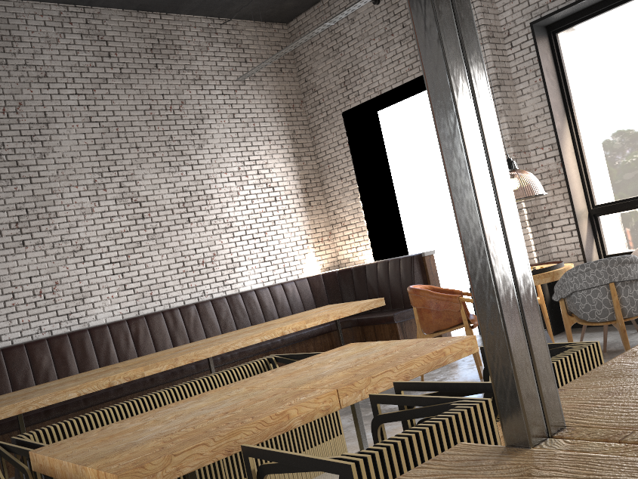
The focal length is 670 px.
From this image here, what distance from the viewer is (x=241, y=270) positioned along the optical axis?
909 centimetres

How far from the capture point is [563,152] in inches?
281

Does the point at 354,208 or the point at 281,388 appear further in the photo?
the point at 354,208

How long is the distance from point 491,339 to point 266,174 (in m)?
8.92

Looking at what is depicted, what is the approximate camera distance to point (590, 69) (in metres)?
7.13

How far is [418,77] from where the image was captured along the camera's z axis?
8.57 m

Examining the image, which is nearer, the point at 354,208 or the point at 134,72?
the point at 134,72

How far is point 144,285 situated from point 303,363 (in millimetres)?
4773

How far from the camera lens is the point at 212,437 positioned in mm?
2493

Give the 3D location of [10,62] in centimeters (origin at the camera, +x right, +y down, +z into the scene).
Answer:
(-348, -200, 761)

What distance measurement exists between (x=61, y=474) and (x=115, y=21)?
23.2ft

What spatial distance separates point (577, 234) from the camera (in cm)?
711

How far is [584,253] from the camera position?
7090 millimetres

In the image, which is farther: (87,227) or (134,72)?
(134,72)

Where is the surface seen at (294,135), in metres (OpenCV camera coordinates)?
(-0.37, -1.56, 10.06)

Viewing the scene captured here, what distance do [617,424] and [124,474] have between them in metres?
1.86

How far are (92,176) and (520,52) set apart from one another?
5.14 meters

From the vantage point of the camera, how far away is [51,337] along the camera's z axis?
6995 mm

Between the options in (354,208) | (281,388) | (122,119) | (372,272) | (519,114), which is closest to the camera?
(281,388)

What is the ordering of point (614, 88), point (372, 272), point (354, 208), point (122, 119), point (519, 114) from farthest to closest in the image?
point (354, 208) > point (372, 272) > point (122, 119) > point (519, 114) > point (614, 88)

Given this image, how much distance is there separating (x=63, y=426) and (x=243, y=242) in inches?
215

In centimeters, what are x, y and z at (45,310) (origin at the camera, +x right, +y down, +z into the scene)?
(-301, 78, 742)

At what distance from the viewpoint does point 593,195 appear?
7.28 m
